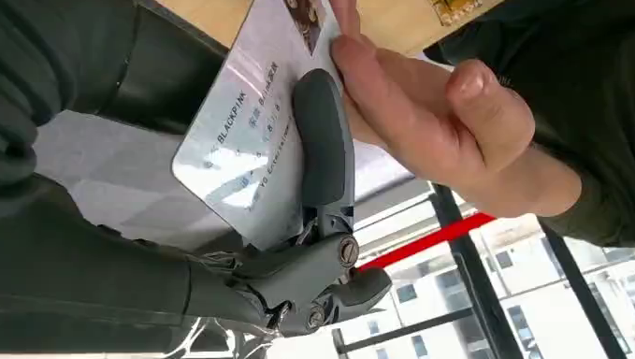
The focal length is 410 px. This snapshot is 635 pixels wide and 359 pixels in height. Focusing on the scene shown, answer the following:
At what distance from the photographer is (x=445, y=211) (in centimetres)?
308.3

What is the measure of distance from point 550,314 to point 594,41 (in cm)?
255.9

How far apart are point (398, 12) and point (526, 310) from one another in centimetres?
287.2

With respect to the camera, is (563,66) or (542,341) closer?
(563,66)

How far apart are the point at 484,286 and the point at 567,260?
565mm

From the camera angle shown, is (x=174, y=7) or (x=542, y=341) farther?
(x=542, y=341)

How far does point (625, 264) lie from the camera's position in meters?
2.58

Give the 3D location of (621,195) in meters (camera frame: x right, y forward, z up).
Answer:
(0.465, 0.612, -0.025)

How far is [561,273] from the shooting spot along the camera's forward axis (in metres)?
2.72

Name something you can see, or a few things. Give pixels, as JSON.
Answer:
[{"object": "card", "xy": [243, 139]}]

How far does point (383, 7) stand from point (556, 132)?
1.324 ft

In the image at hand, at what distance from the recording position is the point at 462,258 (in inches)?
118.58

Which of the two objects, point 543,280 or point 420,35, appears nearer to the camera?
point 420,35

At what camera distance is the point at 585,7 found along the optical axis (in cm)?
69.8

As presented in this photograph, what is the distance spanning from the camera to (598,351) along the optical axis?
8.252 feet

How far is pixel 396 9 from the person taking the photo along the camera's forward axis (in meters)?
0.49

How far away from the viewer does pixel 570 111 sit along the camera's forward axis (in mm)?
668

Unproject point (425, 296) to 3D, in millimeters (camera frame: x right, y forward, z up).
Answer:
(843, 3177, -922)
